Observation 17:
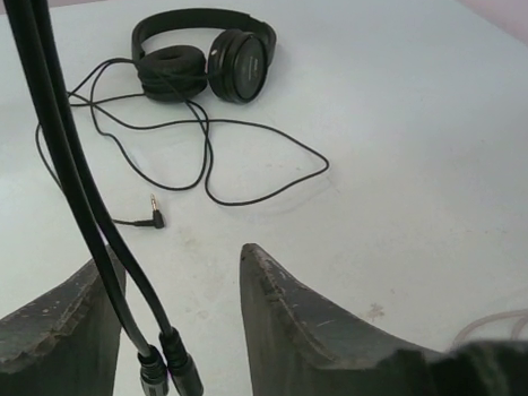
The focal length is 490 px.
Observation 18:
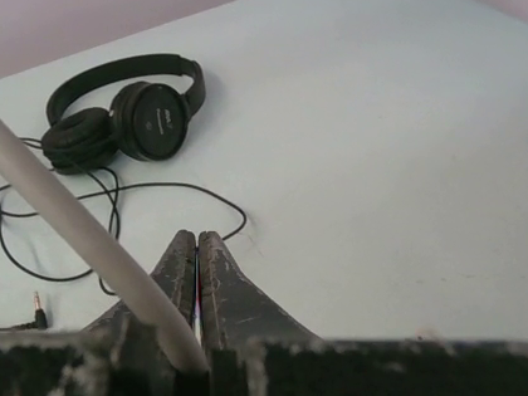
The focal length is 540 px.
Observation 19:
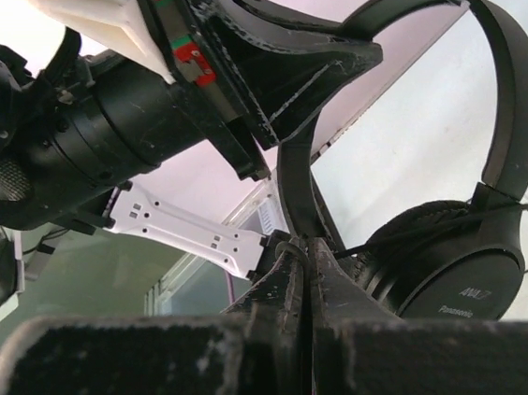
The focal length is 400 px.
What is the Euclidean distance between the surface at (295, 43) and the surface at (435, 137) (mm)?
The distance of the surface at (295, 43) from the surface at (435, 137) is about 474 millimetres.
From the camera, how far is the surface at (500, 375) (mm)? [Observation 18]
Looking through the camera, the surface at (500, 375) is about 35 millimetres away.
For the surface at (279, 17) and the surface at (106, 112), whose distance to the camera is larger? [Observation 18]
Of the surface at (279, 17) and the surface at (106, 112), the more distant from the viewpoint is the surface at (279, 17).
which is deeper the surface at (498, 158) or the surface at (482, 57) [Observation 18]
From the camera's viewpoint, the farther of the surface at (498, 158) and the surface at (482, 57) is the surface at (482, 57).
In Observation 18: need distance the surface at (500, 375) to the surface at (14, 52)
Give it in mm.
In the real scene, the surface at (500, 375) and the surface at (14, 52) are separated by 751 millimetres, point to point.
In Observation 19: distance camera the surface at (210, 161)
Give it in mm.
The depth of the surface at (210, 161) is 848 millimetres.
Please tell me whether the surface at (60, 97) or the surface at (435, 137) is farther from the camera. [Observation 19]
Of the surface at (60, 97) and the surface at (435, 137), the more remote from the camera is the surface at (435, 137).
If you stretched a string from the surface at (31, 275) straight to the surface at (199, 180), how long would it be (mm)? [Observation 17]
The surface at (199, 180) lies at a distance from the surface at (31, 275) of about 158 millimetres.
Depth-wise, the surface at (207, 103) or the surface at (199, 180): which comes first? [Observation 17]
From the camera's viewpoint, the closer of the surface at (207, 103) and the surface at (199, 180) is the surface at (199, 180).
